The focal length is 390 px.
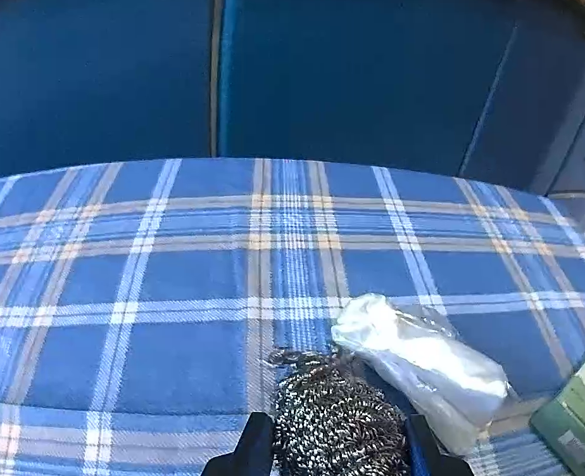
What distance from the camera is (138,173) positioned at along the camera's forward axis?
0.266m

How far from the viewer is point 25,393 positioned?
0.134 metres

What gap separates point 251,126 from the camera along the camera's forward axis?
50.2cm

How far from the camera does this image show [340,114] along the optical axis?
0.538 m

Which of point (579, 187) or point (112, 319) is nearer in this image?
point (112, 319)

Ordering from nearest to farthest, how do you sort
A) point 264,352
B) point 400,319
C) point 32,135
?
point 400,319
point 264,352
point 32,135

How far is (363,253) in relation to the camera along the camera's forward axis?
0.687ft

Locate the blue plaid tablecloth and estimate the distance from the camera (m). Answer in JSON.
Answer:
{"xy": [97, 295], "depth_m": 0.178}

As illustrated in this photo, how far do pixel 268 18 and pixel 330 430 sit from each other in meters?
0.447

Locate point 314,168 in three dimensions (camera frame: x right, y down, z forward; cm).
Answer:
(1.5, -5.0, 27.6)

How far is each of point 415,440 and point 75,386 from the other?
136 millimetres

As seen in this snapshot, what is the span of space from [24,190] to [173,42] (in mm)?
236

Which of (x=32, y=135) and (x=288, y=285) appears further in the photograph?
(x=32, y=135)

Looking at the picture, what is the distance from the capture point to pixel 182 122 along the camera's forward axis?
46.3 cm

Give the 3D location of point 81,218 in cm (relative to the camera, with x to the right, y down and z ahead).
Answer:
(-13.6, -1.9, 22.7)

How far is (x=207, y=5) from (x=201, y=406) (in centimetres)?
41.4

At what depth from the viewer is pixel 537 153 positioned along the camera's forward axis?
0.753m

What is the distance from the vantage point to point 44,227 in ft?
0.725
